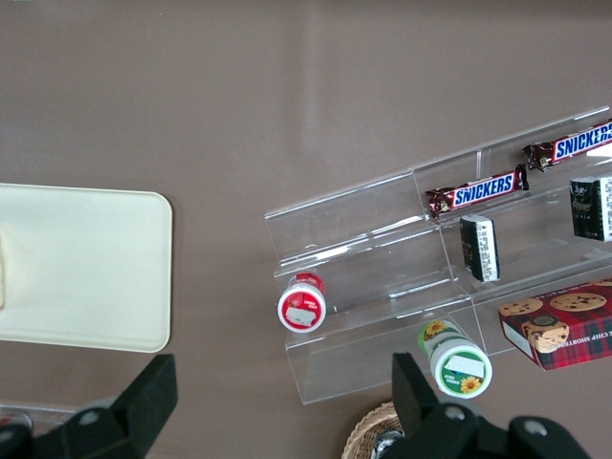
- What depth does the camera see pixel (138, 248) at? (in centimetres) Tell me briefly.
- The camera sees pixel (138, 248) at a depth of 60.5 centimetres.
